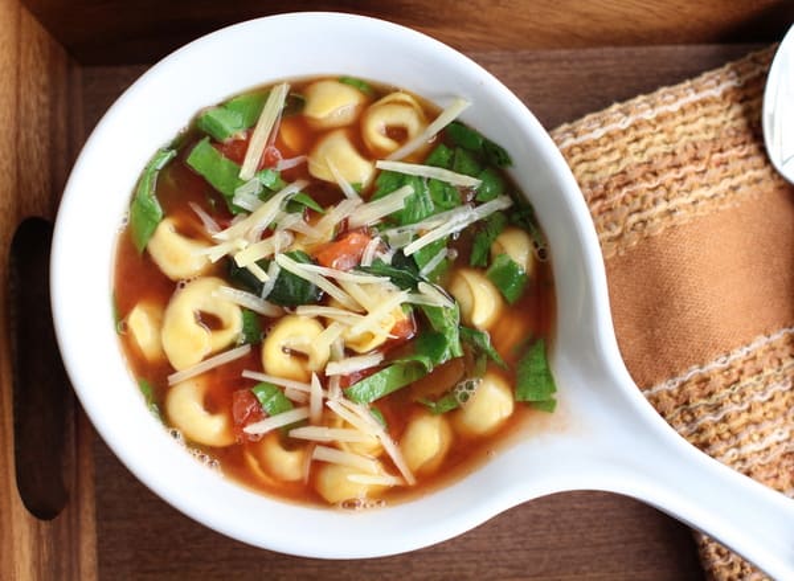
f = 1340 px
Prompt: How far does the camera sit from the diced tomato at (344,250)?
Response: 0.363 metres

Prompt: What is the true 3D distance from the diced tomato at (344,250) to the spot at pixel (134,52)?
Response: 0.092 metres

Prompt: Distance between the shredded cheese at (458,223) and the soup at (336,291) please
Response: 0.039 metres

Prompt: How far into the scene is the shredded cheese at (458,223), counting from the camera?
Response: 0.367 metres

